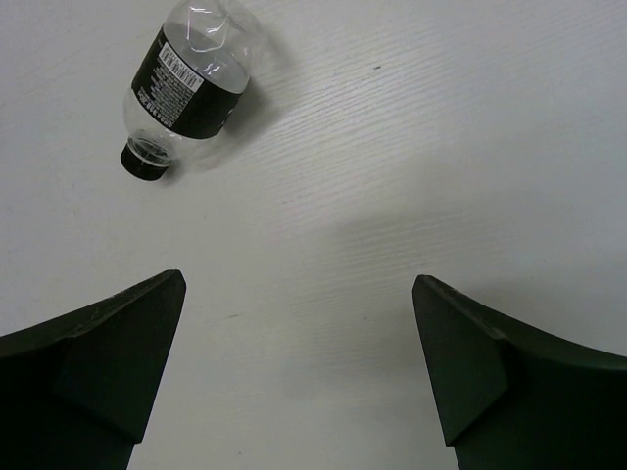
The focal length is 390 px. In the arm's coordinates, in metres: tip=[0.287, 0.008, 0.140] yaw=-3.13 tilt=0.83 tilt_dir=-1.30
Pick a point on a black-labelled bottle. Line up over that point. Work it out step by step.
Black-labelled bottle: at (192, 77)
Where the gripper would land: (355, 248)
Offset right in the picture ≈ -0.085 m
Offset up in the picture ≈ 0.103 m
Picture right, in the arm's axes = (cos(yaw), sin(yaw)) = (cos(-3.13), sin(-3.13)) = (-1.000, -0.012)
Picture up, in the arm's axes = (-sin(yaw), cos(yaw)) = (0.012, -1.000)
Move = offset right · picture right + offset up · picture up = -0.085 · (-1.000, -0.012) + 0.103 · (0.012, -1.000) = (0.086, -0.102) m
New position = tip + move = (0.287, 0.008) + (0.086, -0.102) = (0.373, -0.094) m
Distance to move = √(0.086² + (-0.102)²) = 0.133 m
Lined up before the move (within 0.02 m)? 0.133 ≥ 0.02, so no
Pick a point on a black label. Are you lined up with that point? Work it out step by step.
Black label: at (190, 107)
Where the gripper would land: (355, 248)
Offset right in the picture ≈ -0.092 m
Offset up in the picture ≈ 0.089 m
Picture right, in the arm's axes = (cos(yaw), sin(yaw)) = (cos(-3.13), sin(-3.13)) = (-1.000, -0.012)
Picture up, in the arm's axes = (-sin(yaw), cos(yaw)) = (0.012, -1.000)
Move = offset right · picture right + offset up · picture up = -0.092 · (-1.000, -0.012) + 0.089 · (0.012, -1.000) = (0.093, -0.088) m
New position = tip + move = (0.287, 0.008) + (0.093, -0.088) = (0.380, -0.080) m
Distance to move = √(0.093² + (-0.088)²) = 0.128 m
Lined up (within 0.02 m)? 0.128 ≥ 0.02, so no
